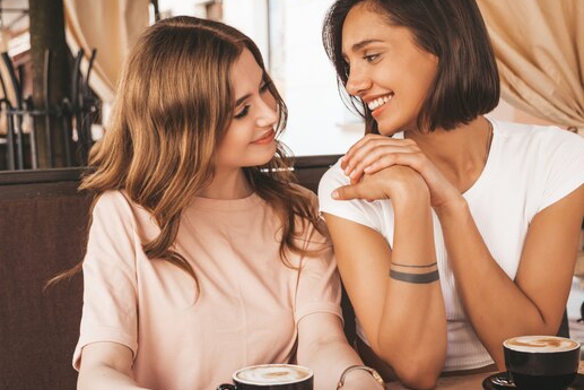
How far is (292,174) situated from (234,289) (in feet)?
1.84

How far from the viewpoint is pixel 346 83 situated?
6.74 ft

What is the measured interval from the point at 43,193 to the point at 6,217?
0.38 feet

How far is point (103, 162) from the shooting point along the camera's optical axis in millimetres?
1831

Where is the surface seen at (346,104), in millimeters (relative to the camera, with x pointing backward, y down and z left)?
(-2224, -244, -146)

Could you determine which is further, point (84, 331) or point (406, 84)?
point (406, 84)

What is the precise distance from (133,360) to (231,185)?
1.49 feet

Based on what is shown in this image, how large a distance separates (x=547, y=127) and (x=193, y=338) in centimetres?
106

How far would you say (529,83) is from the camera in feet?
10.8

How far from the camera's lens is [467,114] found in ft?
6.33

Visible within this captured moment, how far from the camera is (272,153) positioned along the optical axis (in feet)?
5.67

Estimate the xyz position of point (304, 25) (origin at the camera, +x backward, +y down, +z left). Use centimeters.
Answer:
(-1115, -229, -17)

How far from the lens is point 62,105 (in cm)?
456

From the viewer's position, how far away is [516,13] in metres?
3.29

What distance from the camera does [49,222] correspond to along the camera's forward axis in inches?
83.0

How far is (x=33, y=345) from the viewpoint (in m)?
2.07

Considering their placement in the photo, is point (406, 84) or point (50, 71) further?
point (50, 71)

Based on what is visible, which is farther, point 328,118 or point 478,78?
point 328,118

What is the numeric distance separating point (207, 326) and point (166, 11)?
1493 centimetres

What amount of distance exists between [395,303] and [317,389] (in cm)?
24

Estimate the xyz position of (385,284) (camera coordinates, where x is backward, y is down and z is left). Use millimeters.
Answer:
(-1734, 188, -198)

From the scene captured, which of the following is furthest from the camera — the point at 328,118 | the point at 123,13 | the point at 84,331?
the point at 328,118

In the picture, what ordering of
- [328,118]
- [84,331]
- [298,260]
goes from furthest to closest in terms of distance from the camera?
[328,118] > [298,260] > [84,331]
